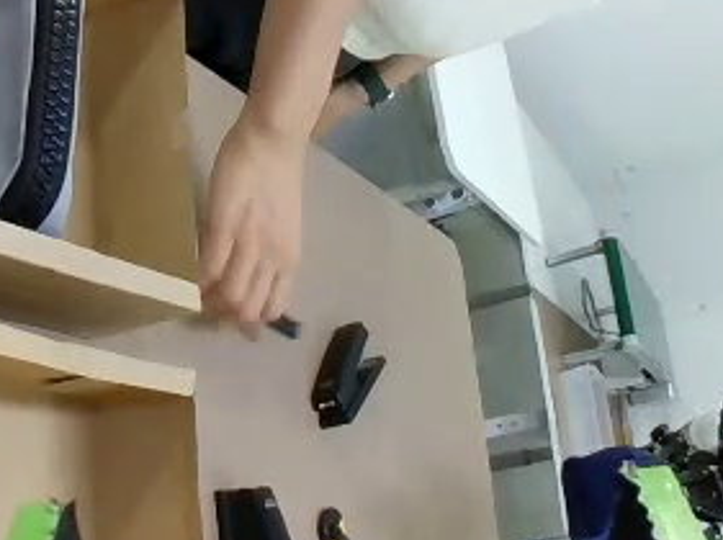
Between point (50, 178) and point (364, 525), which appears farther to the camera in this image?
point (364, 525)

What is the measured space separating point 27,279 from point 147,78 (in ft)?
0.708

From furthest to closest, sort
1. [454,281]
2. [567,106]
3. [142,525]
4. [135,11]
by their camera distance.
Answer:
[567,106] > [454,281] > [135,11] > [142,525]

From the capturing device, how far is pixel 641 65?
2894 millimetres

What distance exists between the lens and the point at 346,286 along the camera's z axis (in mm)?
952

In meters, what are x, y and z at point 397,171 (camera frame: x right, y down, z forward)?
(0.070, -0.188, 1.771)

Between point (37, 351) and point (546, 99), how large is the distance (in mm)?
2815

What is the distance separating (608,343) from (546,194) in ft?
1.352

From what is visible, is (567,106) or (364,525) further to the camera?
(567,106)

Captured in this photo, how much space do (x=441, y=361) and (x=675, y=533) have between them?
3.416 feet

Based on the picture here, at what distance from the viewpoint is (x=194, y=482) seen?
1.669 ft

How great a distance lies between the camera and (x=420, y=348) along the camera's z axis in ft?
3.627

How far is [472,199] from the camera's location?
5.418 ft

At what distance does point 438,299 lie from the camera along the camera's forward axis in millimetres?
1192

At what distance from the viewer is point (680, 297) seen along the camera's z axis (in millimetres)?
3326

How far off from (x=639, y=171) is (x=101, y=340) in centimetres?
315.9

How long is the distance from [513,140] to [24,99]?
150.5cm

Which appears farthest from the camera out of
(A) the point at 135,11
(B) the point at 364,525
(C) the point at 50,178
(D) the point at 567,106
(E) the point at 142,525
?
(D) the point at 567,106

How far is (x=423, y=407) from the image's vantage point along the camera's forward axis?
1.062 metres

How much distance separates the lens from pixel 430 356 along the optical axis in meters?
1.123

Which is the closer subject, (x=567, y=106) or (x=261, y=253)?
(x=261, y=253)

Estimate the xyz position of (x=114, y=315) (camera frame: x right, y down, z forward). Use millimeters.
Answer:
(-140, 26, 515)

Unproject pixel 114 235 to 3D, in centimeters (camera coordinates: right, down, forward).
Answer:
(-15.7, -2.2, 58.0)
